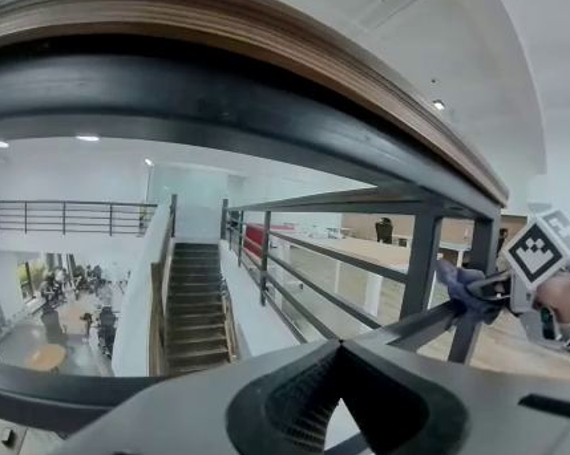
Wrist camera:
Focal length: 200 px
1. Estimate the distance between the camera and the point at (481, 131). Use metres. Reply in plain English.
The depth of the point at (481, 131) is 2.55 m.
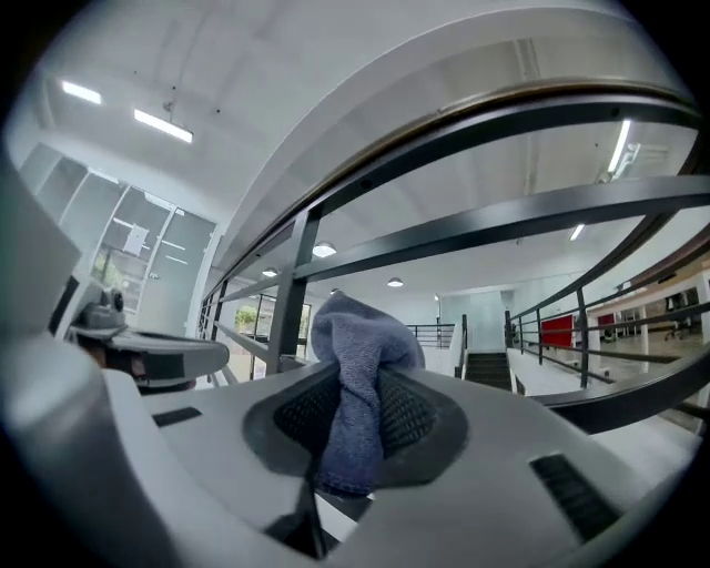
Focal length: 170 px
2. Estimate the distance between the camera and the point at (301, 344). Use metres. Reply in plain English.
The depth of the point at (301, 344) is 7.96 m.
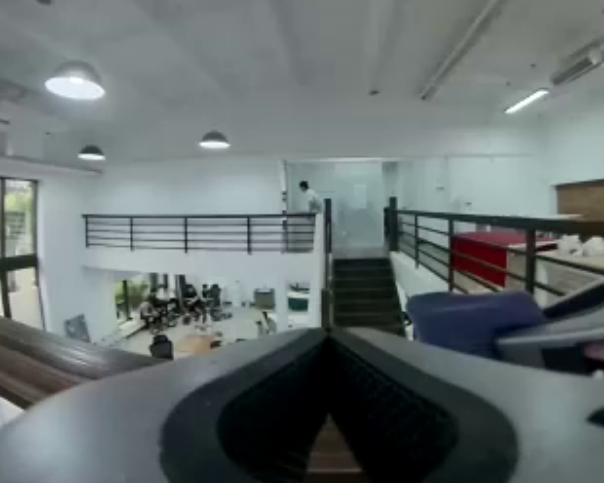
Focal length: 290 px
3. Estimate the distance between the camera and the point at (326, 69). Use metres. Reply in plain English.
The depth of the point at (326, 69) is 4.79 m.
